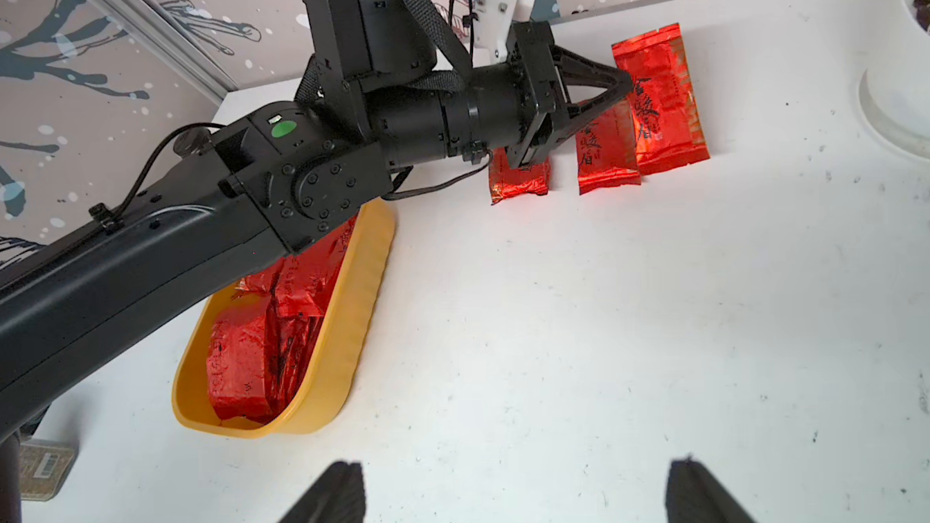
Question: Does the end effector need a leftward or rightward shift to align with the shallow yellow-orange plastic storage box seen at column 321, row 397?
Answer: The answer is left.

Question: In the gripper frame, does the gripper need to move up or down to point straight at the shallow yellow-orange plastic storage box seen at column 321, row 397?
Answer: Move down.

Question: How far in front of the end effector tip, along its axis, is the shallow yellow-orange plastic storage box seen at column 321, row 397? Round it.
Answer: Something like 22 centimetres.

